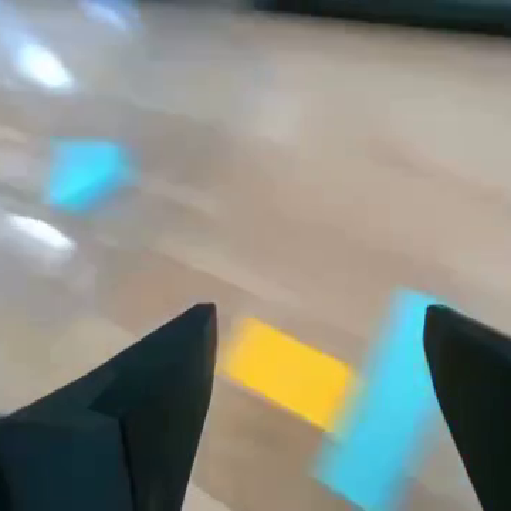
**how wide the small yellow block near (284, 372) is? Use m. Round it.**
0.03 m

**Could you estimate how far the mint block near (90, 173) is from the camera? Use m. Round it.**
0.32 m

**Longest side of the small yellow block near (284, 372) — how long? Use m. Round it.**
0.06 m

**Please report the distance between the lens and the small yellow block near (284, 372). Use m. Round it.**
0.22 m

